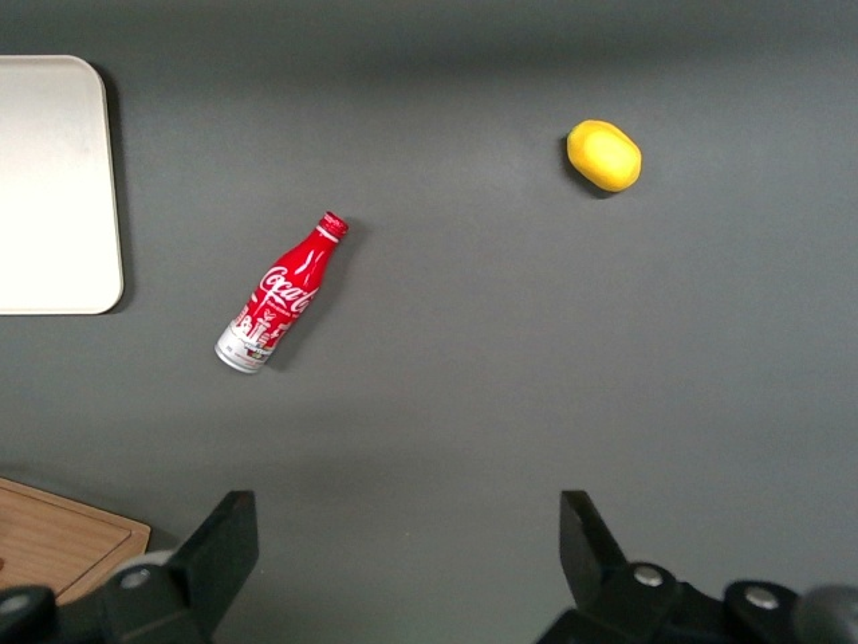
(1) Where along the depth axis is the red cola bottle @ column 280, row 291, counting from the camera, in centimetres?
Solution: Maybe 52.7 cm.
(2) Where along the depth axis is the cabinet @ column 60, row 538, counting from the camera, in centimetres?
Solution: Maybe 56.2 cm.
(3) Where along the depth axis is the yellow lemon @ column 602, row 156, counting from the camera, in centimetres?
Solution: Maybe 51.5 cm.
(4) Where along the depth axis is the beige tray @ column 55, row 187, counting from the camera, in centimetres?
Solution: Maybe 55.8 cm.
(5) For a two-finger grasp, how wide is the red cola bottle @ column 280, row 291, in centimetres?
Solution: Roughly 5.4 cm.
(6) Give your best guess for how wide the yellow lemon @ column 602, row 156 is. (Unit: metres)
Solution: Close to 0.058 m.
